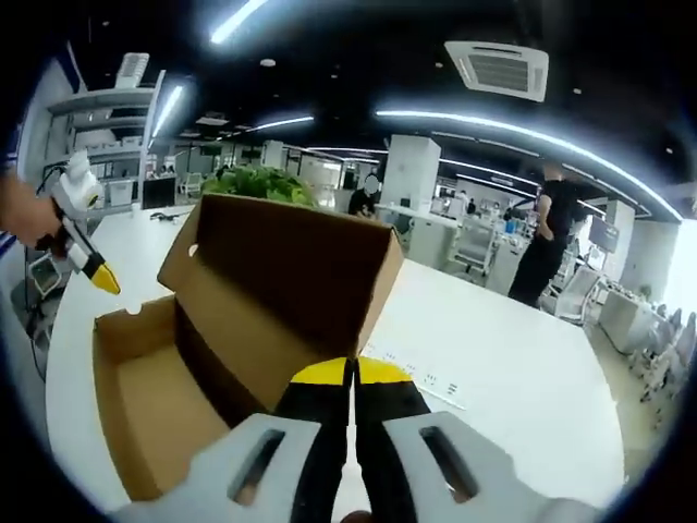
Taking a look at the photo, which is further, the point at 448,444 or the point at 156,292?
the point at 156,292

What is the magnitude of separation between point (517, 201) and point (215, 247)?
20.477 ft

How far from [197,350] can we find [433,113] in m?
4.272

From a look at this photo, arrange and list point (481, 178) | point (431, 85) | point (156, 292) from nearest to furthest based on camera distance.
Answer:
point (156, 292) → point (431, 85) → point (481, 178)

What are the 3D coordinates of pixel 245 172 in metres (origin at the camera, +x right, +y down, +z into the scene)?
(-0.283, -0.231, 0.550)

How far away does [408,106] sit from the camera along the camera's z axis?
10.591ft

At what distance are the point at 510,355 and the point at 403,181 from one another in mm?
5375

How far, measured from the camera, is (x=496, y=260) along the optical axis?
243.6cm

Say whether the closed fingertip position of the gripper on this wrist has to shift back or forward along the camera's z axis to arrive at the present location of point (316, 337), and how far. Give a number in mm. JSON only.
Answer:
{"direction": "forward", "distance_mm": 38}

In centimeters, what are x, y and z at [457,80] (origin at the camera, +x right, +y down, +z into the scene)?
(138.9, -228.1, 204.1)

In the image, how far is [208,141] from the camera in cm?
483.6

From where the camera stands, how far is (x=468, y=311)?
1.914 ft

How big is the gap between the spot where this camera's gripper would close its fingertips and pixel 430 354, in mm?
330

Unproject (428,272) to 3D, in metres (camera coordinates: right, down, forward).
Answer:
(0.301, 0.058, 0.842)

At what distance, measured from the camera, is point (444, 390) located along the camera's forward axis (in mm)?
304

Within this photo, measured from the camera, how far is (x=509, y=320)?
21.39 inches

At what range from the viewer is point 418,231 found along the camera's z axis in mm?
3034

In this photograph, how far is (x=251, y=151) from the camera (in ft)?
17.578

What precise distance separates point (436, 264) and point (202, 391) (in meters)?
3.091

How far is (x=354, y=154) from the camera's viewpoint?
5262mm

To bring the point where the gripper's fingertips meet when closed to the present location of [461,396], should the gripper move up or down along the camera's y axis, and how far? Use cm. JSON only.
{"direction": "down", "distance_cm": 16.9}

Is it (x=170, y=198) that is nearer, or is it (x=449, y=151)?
(x=170, y=198)

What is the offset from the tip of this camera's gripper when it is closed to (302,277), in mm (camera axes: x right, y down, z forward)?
(-50, -39, 56)

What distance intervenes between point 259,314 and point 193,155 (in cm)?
685.5

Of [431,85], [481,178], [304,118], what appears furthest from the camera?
[481,178]

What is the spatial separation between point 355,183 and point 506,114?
3.622 metres

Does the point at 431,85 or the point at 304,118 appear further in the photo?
the point at 304,118
